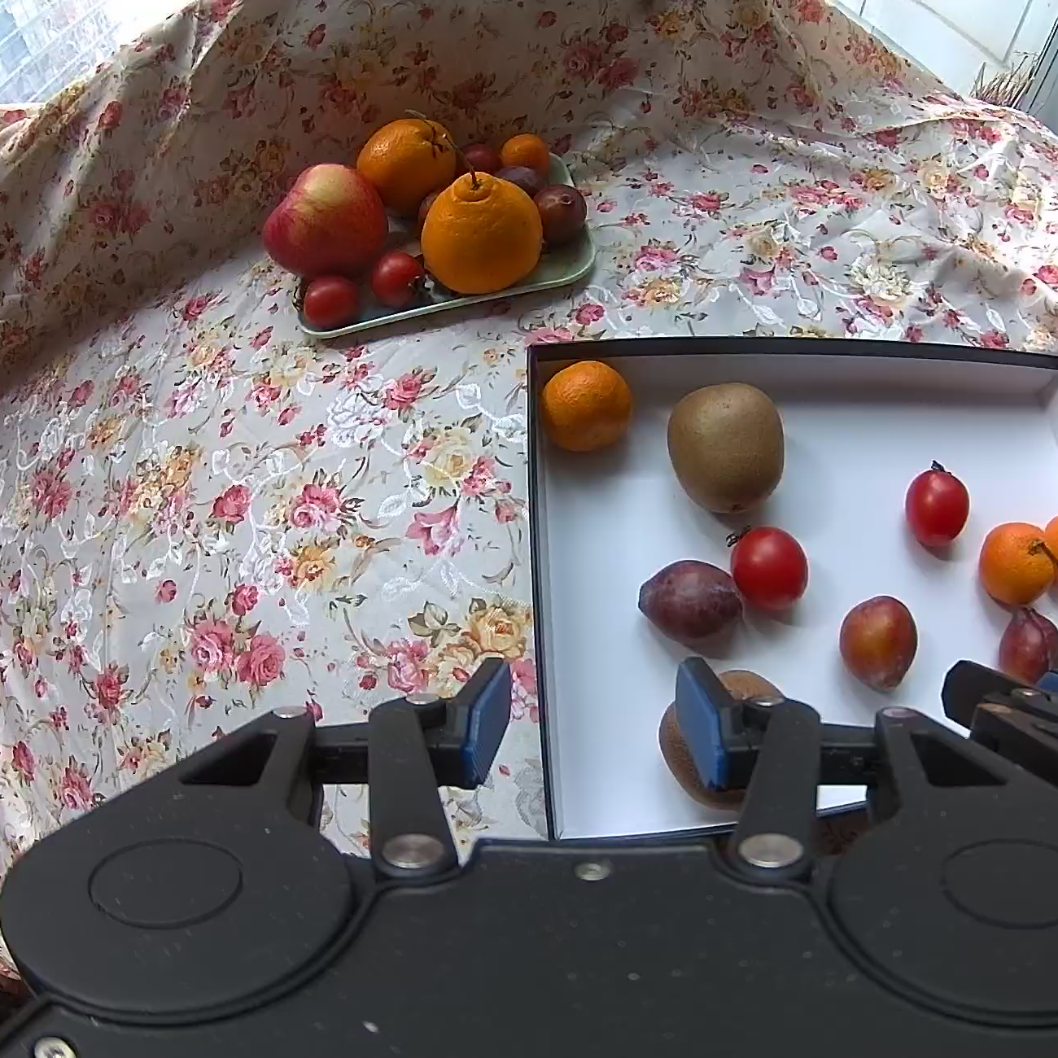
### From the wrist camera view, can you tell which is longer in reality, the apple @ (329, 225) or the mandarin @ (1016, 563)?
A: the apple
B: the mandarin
A

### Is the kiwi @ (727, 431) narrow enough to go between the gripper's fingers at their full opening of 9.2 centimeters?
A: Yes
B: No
A

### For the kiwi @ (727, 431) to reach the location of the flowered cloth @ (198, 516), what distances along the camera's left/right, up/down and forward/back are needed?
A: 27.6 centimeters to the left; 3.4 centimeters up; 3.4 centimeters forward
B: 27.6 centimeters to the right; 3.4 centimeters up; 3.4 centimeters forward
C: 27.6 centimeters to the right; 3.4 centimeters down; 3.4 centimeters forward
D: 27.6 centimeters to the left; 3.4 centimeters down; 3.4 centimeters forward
D

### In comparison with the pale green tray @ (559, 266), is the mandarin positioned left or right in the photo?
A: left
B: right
B

